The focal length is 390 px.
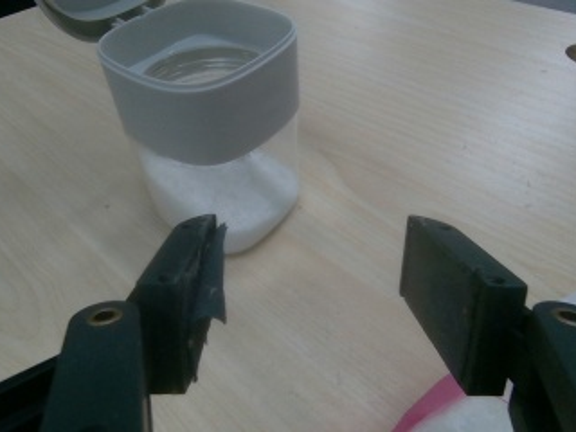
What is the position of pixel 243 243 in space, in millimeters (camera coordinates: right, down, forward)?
(-24, 15, 210)

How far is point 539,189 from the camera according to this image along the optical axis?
9.59 inches

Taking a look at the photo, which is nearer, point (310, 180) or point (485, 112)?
point (310, 180)

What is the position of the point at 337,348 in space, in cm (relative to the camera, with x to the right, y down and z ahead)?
(2.3, 6.1, 18.0)

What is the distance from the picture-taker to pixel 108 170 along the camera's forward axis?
26.5 centimetres

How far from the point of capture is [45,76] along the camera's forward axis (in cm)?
35.2

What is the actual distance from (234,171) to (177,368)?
116 mm

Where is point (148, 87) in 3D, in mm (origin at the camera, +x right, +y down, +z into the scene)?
(-51, -47, 141)

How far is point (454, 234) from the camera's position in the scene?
0.292ft

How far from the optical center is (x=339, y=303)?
7.69 inches

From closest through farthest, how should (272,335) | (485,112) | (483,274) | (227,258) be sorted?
(483,274)
(272,335)
(227,258)
(485,112)

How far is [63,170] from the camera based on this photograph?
26.6 cm

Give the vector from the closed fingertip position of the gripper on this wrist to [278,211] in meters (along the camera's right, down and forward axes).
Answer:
(-0.011, -0.009, 0.106)

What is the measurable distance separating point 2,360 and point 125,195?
111mm

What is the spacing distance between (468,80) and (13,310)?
14.19 inches

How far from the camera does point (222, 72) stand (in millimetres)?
195

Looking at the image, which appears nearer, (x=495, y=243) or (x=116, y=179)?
(x=495, y=243)

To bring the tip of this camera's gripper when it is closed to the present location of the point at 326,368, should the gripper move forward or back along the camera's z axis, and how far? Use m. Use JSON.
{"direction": "forward", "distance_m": 0.062}

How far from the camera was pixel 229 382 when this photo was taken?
0.171 m

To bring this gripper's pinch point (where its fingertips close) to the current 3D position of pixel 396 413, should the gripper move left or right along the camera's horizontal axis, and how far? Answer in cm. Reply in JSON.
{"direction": "right", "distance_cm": 4.0}

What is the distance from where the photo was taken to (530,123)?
0.288 metres

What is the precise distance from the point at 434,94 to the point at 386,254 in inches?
6.66

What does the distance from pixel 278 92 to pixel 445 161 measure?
0.149m

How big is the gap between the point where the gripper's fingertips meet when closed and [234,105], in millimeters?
64

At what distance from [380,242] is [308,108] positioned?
0.445ft

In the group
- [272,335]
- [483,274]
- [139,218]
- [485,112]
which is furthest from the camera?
[485,112]

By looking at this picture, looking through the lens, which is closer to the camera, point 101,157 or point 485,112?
point 101,157
